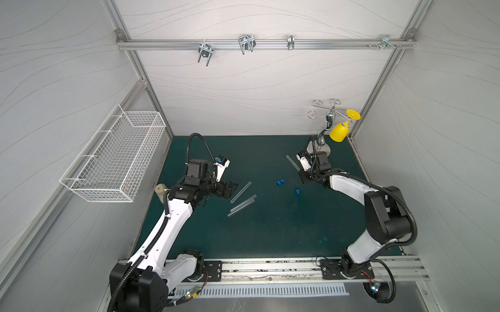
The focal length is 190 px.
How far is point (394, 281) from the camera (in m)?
0.71
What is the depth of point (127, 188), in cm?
58.0
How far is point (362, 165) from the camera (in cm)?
114.1
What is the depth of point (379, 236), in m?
0.49
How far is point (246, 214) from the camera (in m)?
0.91
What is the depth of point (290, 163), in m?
1.02
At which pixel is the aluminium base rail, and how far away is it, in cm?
(414, 280), 73.7 cm
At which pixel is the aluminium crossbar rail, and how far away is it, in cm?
(363, 44), 83.0 cm
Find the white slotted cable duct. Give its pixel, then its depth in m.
(203, 291), 0.709 m
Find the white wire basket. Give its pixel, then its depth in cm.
(119, 154), 72.7 cm
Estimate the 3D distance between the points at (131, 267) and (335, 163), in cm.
100.9
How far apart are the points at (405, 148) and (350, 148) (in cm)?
35.8
